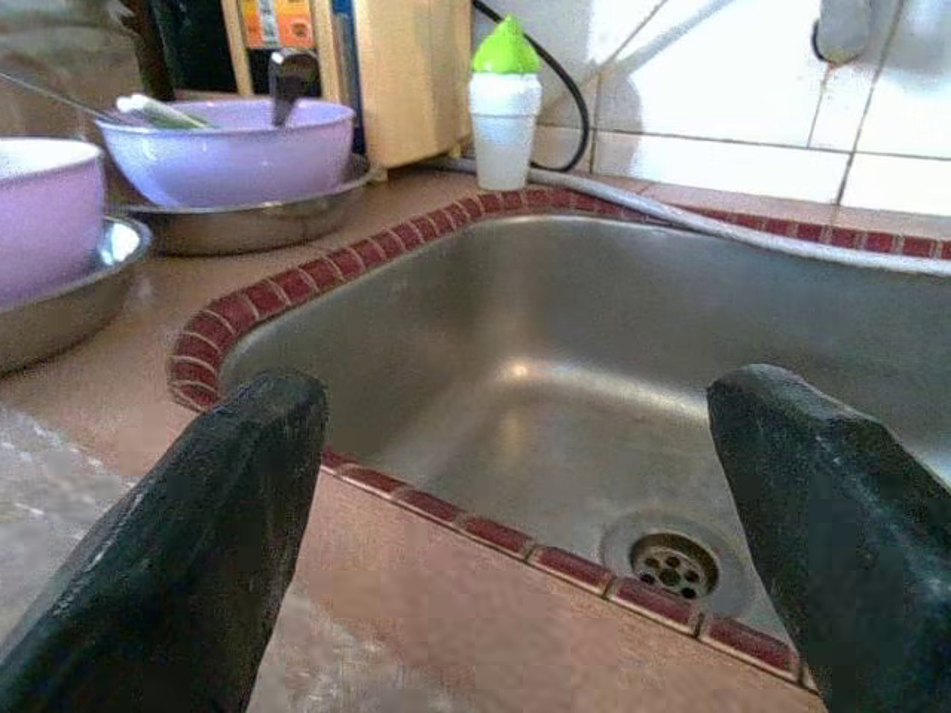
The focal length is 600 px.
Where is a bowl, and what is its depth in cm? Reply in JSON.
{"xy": [242, 162], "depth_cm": 31.4}
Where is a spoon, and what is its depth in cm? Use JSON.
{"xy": [291, 73], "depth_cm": 26.7}
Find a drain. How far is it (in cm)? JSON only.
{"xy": [672, 563], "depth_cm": 35.1}
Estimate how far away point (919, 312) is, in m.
0.35
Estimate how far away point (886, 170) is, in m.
0.41
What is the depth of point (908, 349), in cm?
36.3
